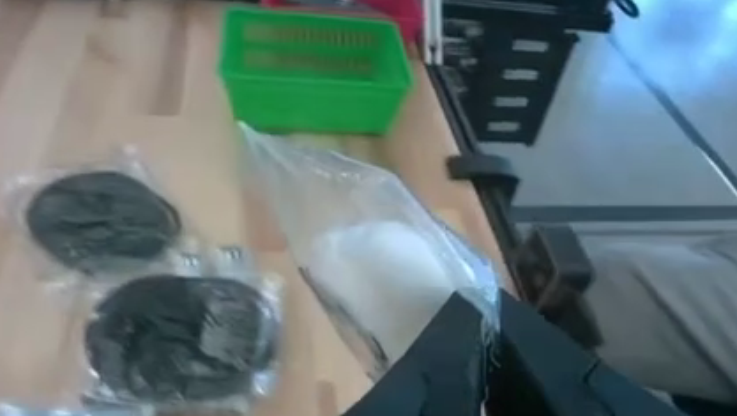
From where the picture was taken, the spot at column 552, row 186 is about 183 cm away.
The camera is separated from the spot at column 594, row 372 by 7 cm.
Checking the spot at column 230, row 32 against the spot at column 165, row 27, the one with less depth is the spot at column 230, row 32.
Taking depth into account, the spot at column 552, row 186 and the spot at column 594, row 372 are 186 cm apart.
The distance from the camera to the spot at column 506, row 351 is 8 cm.
The Euclidean distance from the spot at column 165, row 27 to the spot at column 506, row 351 measures 59 cm.
In the real scene, the spot at column 453, row 204 and the spot at column 230, row 32 are separated by 24 cm, point to point.
